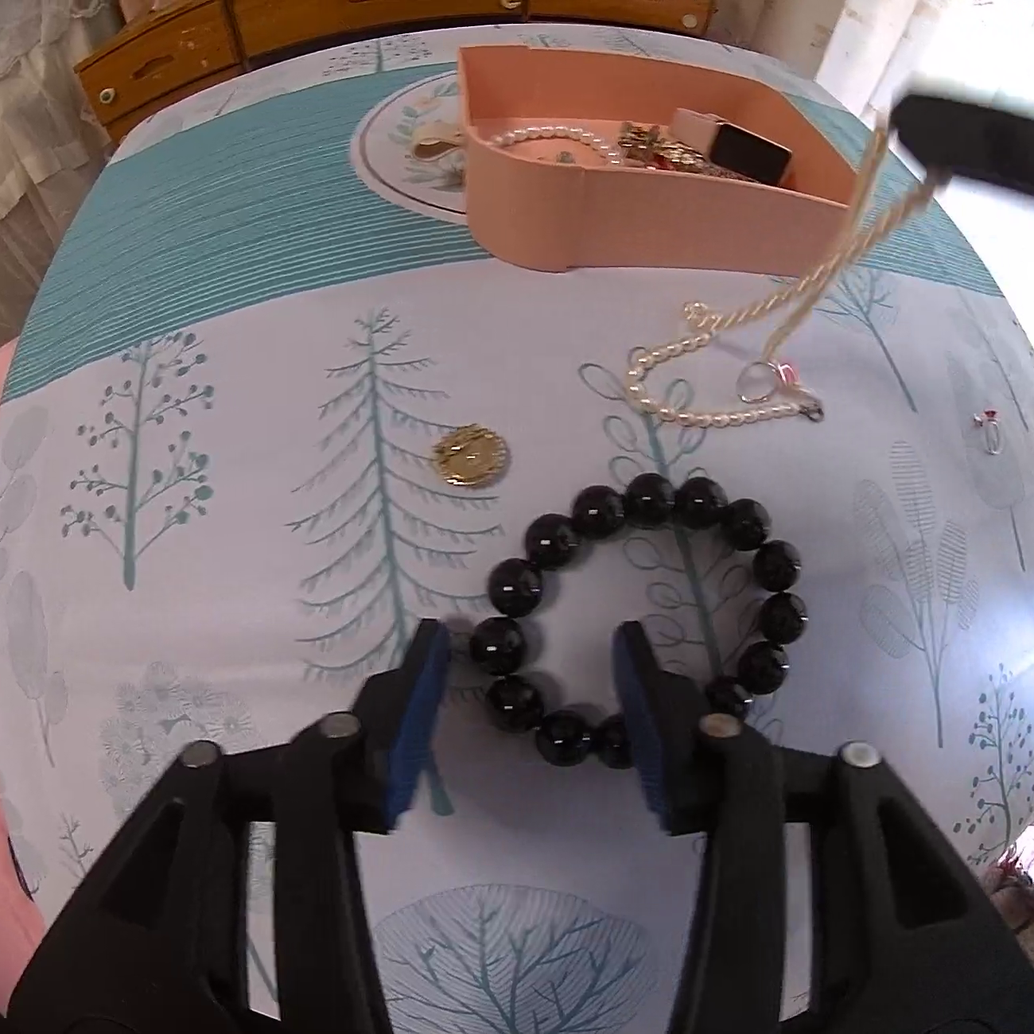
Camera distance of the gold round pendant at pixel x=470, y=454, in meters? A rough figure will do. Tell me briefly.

The distance between the lens and the gold round pendant at pixel x=470, y=454 is 0.14 meters.

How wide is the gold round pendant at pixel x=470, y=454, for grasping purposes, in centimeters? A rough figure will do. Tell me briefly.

The real-world width of the gold round pendant at pixel x=470, y=454 is close to 2 centimeters.

